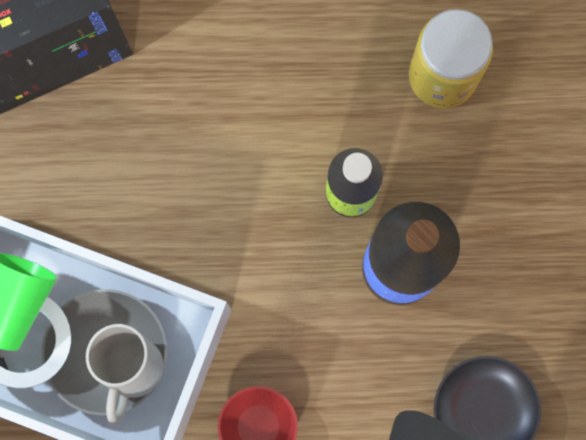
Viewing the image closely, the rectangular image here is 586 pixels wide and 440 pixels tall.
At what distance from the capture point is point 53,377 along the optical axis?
5.187ft

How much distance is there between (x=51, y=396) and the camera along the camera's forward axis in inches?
63.47

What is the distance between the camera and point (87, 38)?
1.533 meters

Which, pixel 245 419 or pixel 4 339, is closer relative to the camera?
pixel 4 339

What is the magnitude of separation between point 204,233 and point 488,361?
1.185 ft

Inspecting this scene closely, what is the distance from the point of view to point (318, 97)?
1.661 meters

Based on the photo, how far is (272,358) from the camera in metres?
1.620

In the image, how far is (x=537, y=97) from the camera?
1660 mm

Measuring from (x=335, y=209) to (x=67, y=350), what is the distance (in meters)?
0.347

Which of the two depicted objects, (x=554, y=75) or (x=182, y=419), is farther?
(x=554, y=75)

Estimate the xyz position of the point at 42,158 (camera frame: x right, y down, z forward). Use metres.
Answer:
(-0.296, -0.072, 1.652)

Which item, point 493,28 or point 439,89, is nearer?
point 439,89

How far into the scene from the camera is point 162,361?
5.166 feet

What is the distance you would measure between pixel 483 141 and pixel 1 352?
61.6 cm

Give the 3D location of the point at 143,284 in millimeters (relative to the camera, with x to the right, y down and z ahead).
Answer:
(-174, 74, 1619)

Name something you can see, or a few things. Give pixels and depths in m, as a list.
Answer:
- bowl [488, 400]: 1.609 m
- bottle [353, 182]: 1.482 m

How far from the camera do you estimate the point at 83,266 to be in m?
1.632

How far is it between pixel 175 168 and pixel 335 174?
23.2 cm
